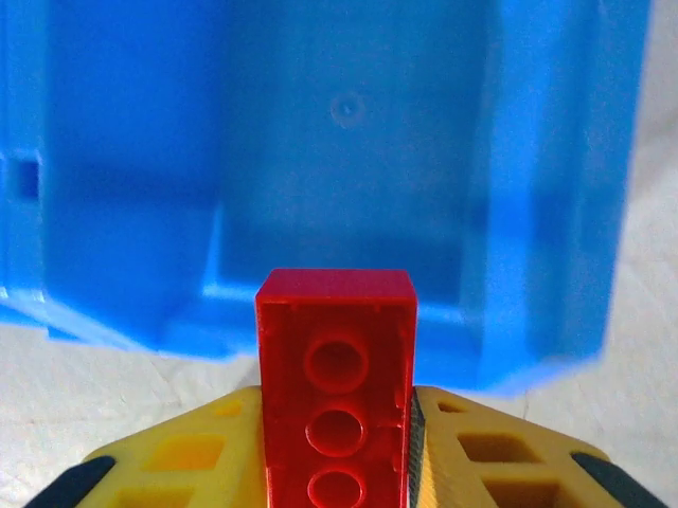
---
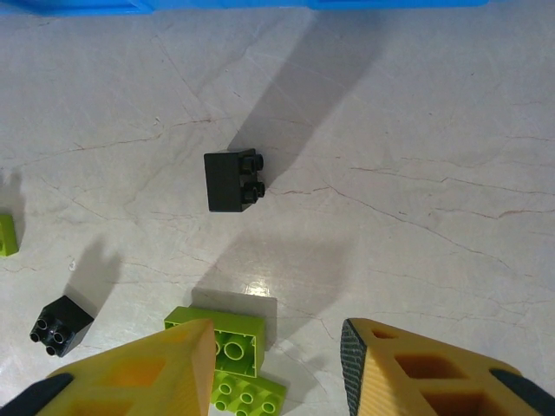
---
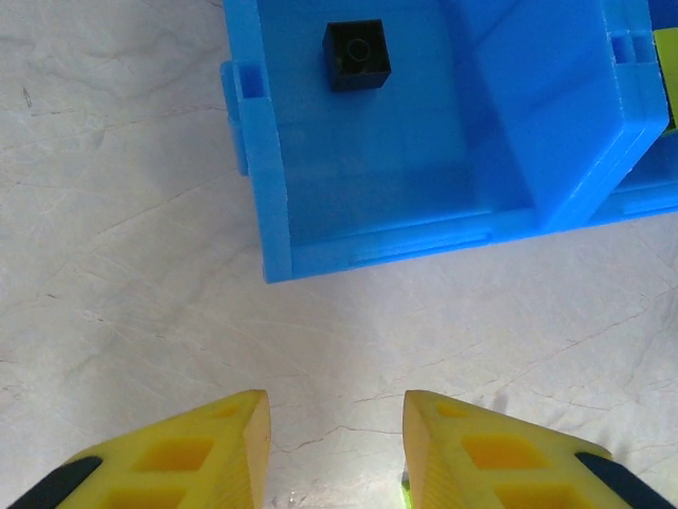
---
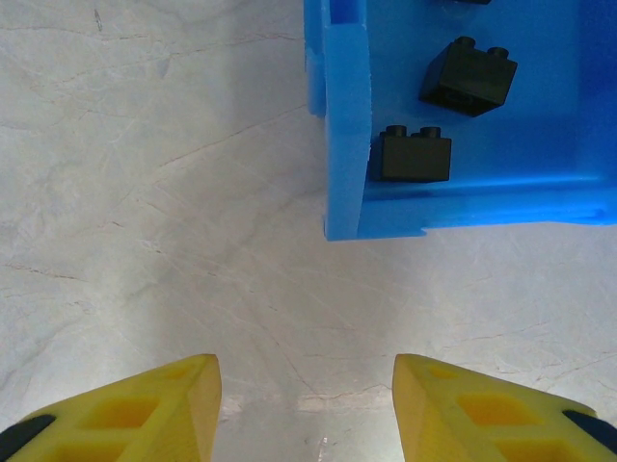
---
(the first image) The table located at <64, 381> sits 24 centimeters from the camera.
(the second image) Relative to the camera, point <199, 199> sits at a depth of 22 centimeters.
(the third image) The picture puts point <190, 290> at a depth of 23 centimeters.
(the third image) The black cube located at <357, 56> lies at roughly 24 centimeters from the camera.
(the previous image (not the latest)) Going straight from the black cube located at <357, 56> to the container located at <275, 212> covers 13 centimeters.
